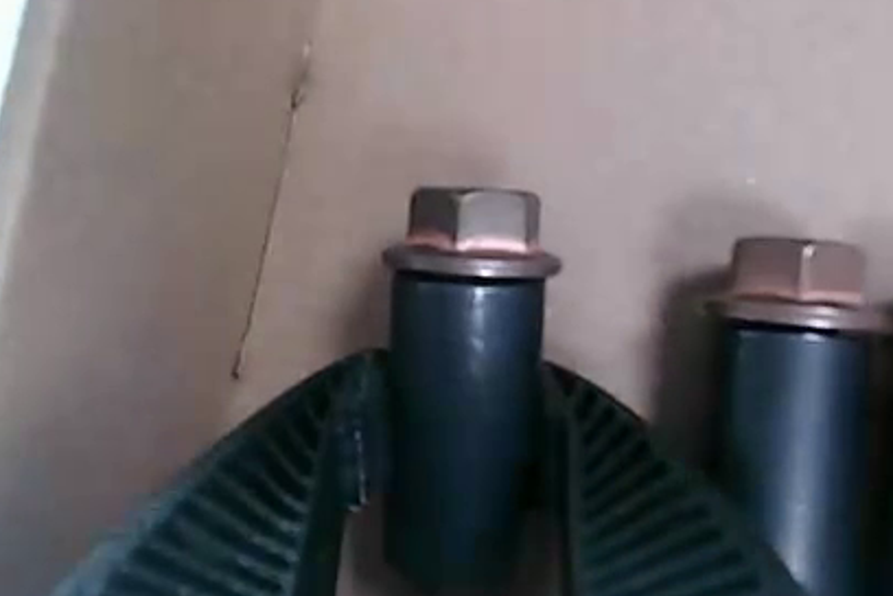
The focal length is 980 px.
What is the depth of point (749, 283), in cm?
12.6
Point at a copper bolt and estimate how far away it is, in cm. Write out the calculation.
Location: (784, 281)
Opposite edges: (730, 276), (862, 288)
Size in the image = sqrt((862 - 730)^2 + (288 - 276)^2) = 133 px
True size ≈ 1.6 cm
Distance = focal length * true size / size in the image = 980 * 1.6 / 133 = 11.8 cm
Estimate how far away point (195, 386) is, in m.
0.150
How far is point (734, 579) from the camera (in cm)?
9.2
